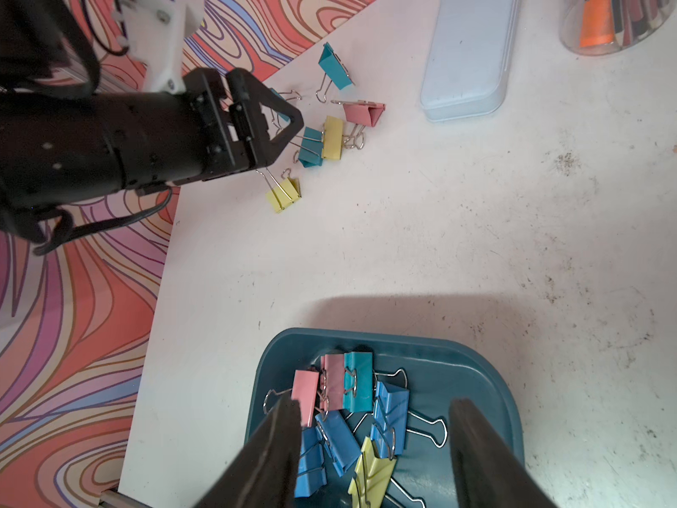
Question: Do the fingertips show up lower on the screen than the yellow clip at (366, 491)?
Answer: No.

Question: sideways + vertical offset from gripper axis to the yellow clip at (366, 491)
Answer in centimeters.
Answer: Aligning the claw with the yellow clip at (366, 491) in the gripper's frame takes 1.2 centimetres to the left and 20.1 centimetres down.

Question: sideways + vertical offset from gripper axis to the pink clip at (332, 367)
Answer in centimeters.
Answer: To line the gripper up with the pink clip at (332, 367) in its own frame, it should move 5.1 centimetres to the left and 14.4 centimetres down.

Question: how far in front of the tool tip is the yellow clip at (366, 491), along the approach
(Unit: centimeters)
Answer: 7.5 centimetres along the approach axis.

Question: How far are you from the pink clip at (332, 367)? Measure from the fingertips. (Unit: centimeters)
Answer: I estimate 21.7 centimetres.

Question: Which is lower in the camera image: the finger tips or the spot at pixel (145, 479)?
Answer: The spot at pixel (145, 479) is lower in the camera image.

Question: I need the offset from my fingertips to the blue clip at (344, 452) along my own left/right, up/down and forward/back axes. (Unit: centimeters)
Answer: 3.6 centimetres to the left, 19.9 centimetres down and 10.6 centimetres forward to reach the blue clip at (344, 452).

